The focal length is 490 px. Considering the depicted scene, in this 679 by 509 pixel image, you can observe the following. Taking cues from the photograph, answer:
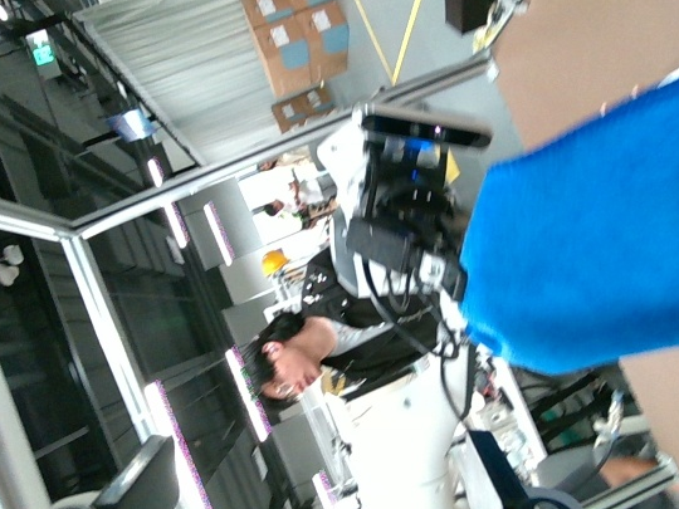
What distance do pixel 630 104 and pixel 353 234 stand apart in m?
0.19

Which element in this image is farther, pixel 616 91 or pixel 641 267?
pixel 616 91

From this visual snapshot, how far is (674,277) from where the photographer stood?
0.611ft

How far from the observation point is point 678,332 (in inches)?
7.62

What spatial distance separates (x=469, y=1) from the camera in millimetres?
1077

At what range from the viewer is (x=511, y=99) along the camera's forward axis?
1245mm

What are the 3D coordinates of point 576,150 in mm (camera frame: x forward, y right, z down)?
(212, 105, -46)

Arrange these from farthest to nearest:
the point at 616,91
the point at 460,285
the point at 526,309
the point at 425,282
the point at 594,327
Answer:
1. the point at 616,91
2. the point at 425,282
3. the point at 460,285
4. the point at 526,309
5. the point at 594,327

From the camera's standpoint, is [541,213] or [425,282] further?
[425,282]

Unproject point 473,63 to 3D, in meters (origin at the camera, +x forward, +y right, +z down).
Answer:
(1.273, 0.353, -0.503)

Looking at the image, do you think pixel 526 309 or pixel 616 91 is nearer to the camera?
pixel 526 309

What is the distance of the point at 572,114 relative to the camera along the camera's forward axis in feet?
3.38

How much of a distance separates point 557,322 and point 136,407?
3.964ft

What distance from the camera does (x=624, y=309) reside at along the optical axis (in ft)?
0.67

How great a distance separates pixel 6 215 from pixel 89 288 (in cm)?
29.8

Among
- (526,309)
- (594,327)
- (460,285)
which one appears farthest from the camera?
(460,285)

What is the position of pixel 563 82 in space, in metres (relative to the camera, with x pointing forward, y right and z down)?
(1.015, 0.475, -0.364)

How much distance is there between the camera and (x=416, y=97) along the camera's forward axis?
4.207 feet

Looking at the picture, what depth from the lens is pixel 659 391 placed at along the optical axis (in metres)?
1.11

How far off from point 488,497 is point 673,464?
1.40 m

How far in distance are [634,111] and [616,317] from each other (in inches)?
3.41

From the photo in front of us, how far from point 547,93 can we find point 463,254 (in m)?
0.97

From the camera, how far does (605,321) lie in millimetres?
211
